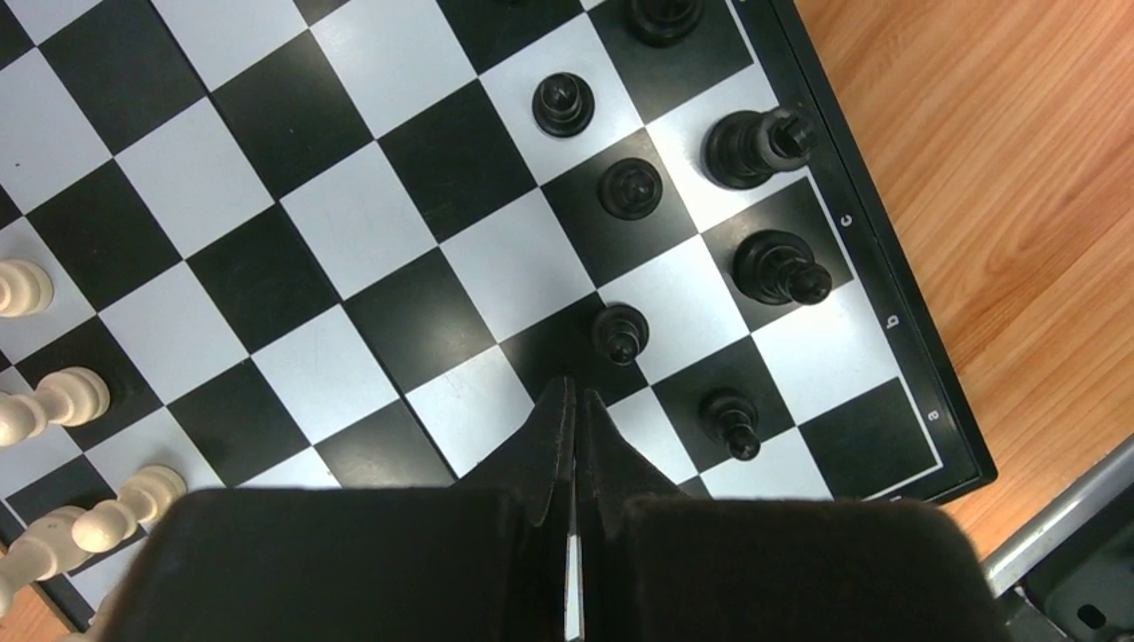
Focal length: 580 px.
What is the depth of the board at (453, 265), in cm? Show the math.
Actual span ≈ 23.7 cm
Edge pixels: (48, 271), (903, 259)
Span in the image = √((903 − 48)² + (271 − 259)²) = 855 px
Depth = focal length × actual span ÷ span in the image = 580 × 23.7 ÷ 855 = 16.1 cm
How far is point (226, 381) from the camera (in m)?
0.167
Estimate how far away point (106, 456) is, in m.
0.172
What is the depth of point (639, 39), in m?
0.144
